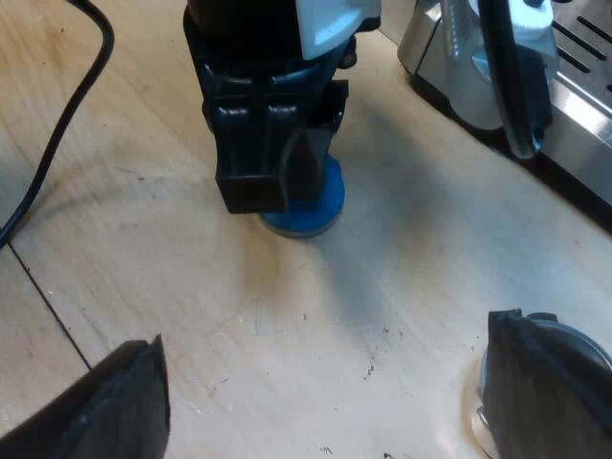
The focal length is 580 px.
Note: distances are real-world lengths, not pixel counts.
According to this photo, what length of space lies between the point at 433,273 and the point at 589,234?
92 millimetres

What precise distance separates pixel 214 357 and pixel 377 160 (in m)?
0.146

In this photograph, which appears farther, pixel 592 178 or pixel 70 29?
pixel 70 29

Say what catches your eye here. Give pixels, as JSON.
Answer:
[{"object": "espresso machine", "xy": [535, 86]}]

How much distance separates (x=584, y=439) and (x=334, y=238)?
0.236m

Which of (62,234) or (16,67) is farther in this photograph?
(16,67)

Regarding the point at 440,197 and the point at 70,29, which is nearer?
the point at 440,197

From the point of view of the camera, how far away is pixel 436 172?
0.337m

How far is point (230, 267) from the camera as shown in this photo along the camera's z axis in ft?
0.980

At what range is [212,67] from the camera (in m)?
0.203

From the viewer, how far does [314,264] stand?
30.2 cm

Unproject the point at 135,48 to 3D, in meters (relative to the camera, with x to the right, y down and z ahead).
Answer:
(-0.113, -0.121, 0.372)

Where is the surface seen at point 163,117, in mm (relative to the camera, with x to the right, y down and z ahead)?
(-89, -73, 346)

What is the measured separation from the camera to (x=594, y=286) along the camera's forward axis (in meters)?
0.306

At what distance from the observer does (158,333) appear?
0.279m

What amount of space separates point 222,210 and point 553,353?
0.245 meters

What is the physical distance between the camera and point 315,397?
26.8cm

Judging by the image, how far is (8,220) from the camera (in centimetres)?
30.5
